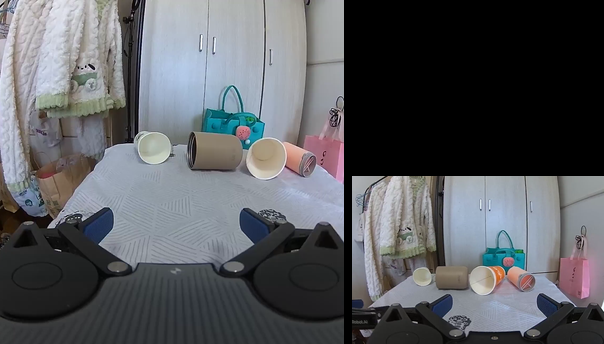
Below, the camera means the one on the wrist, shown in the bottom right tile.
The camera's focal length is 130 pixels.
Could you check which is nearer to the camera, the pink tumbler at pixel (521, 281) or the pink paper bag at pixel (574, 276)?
The pink tumbler is nearer the lens.
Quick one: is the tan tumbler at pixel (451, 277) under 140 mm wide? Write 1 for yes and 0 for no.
1
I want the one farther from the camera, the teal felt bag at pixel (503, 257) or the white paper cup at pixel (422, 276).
The teal felt bag.
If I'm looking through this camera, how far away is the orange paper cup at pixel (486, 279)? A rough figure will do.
Maybe 398 mm.
